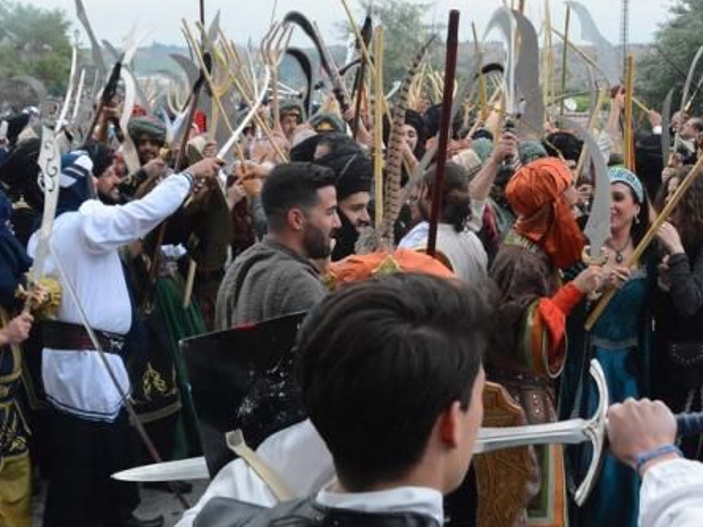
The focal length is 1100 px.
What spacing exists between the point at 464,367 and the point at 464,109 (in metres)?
8.43

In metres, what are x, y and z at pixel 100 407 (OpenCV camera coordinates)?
(-1.05, 0.61, 4.78)

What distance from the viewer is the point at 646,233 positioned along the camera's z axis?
12.9ft

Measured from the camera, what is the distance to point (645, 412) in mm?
1400

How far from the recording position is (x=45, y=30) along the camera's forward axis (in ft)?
179

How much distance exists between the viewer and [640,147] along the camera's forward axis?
5483 mm

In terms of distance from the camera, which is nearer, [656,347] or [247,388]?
[247,388]

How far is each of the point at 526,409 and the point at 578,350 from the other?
815 millimetres

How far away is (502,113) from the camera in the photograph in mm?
7347

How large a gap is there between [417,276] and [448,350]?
12cm

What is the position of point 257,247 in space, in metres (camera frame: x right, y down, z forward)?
(-0.29, -0.05, 3.55)

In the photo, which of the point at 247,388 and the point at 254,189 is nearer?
the point at 247,388

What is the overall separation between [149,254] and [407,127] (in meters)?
2.29

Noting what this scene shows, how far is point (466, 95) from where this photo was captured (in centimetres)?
1072

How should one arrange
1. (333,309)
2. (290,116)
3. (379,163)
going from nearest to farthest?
1. (333,309)
2. (379,163)
3. (290,116)

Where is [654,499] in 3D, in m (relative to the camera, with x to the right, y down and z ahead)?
(0.37, 0.29, 1.30)

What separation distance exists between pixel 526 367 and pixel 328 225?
77cm

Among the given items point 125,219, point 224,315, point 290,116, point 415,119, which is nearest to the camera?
point 224,315

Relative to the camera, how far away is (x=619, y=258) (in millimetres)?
4156

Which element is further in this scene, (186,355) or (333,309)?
(186,355)

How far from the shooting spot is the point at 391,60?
83.8 ft

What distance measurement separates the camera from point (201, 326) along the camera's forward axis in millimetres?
6110

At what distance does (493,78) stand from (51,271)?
815cm
